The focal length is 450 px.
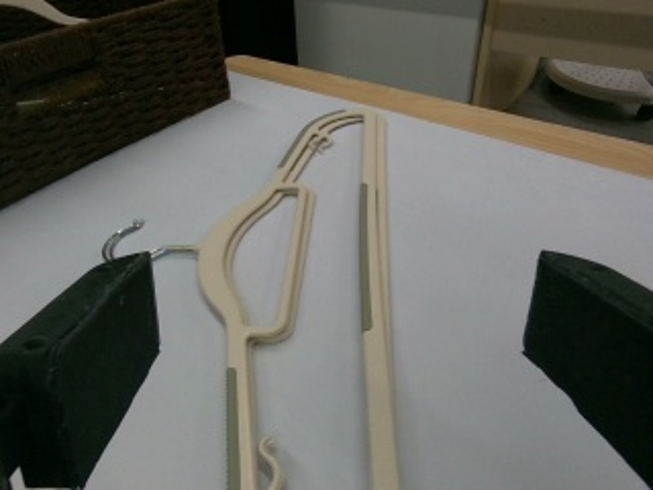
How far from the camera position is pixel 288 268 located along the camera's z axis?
29.6cm

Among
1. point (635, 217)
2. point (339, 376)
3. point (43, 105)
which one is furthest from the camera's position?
point (43, 105)

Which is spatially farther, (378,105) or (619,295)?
(378,105)

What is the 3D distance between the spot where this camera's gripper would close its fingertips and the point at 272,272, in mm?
194

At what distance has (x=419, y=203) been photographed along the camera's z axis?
34.8 cm

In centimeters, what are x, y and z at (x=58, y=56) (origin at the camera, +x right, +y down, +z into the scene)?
(-23.0, -16.2, 36.5)

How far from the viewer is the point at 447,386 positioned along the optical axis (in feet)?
0.757

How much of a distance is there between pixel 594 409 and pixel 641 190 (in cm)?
32.3

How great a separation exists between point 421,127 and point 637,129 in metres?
1.515

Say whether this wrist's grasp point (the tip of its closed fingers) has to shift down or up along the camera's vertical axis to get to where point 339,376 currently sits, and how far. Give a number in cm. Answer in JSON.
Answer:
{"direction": "down", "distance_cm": 6.4}

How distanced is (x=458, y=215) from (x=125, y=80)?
33.5 centimetres

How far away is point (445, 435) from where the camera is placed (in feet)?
0.694

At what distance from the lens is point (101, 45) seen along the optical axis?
0.389 m

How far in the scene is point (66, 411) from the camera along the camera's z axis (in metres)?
0.062

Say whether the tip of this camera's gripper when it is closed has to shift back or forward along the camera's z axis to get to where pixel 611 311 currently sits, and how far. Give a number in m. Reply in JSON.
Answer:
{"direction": "back", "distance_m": 0.035}

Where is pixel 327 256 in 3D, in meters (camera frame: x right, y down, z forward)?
(0.000, 0.008, 0.310)

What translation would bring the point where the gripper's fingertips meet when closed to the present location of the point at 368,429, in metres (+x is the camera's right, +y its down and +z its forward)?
(0.017, 0.082, 0.100)

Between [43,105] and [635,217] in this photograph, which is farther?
[43,105]

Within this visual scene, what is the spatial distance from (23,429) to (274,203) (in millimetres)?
303

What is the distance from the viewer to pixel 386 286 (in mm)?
282

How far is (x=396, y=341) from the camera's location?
253mm

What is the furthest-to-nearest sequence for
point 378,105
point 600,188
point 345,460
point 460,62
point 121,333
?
1. point 460,62
2. point 378,105
3. point 600,188
4. point 345,460
5. point 121,333

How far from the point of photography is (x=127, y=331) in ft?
0.262

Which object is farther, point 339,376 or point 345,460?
point 339,376

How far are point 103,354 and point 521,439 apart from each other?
0.200 metres

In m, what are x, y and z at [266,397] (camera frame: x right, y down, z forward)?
(-0.032, 0.080, 0.231)

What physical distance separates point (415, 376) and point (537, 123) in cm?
35.1
